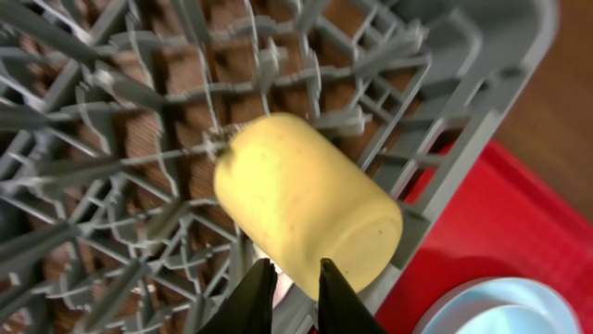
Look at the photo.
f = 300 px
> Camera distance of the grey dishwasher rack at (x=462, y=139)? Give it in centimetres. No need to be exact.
16
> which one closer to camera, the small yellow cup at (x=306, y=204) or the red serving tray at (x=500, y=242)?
small yellow cup
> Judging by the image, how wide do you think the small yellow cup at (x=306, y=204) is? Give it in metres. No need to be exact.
0.06
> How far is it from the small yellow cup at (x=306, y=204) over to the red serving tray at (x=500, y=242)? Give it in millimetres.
244
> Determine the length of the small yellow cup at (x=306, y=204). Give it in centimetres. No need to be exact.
10
